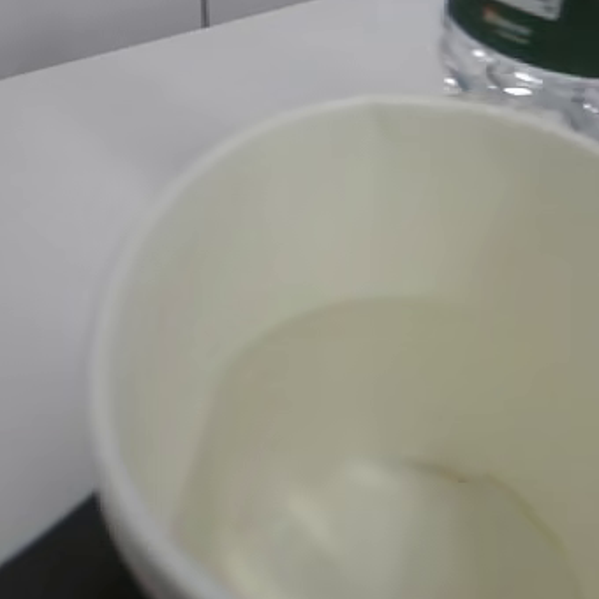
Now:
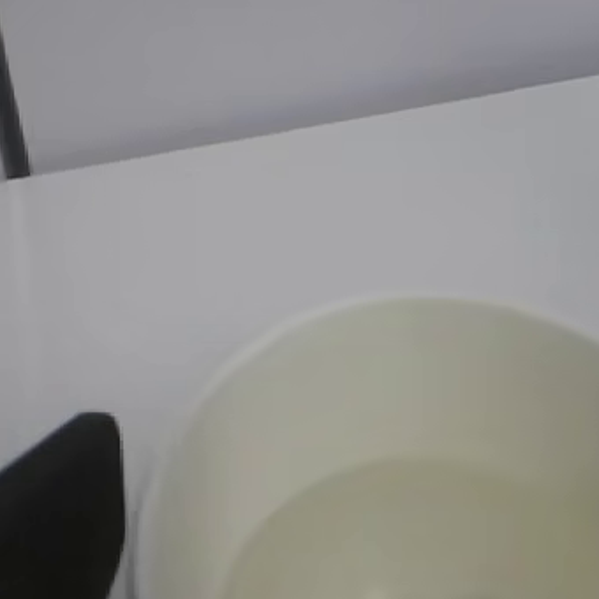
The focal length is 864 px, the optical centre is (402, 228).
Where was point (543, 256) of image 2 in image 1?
out of view
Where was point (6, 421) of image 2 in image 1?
out of view
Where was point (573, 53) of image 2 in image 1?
out of view
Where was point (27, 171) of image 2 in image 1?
out of view
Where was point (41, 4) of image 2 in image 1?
out of view
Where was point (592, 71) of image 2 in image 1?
out of view
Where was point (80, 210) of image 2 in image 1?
out of view
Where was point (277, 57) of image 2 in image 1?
out of view
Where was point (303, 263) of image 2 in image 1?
out of view
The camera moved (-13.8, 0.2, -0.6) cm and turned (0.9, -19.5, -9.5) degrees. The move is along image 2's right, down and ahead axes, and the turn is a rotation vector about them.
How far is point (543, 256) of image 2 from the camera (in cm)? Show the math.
In image 1: out of view, so can't triangulate
Depth by eye ≈ 28.0 cm
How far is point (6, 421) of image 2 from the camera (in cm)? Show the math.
In image 1: out of view, so can't triangulate
Depth by eye ≈ 21.0 cm
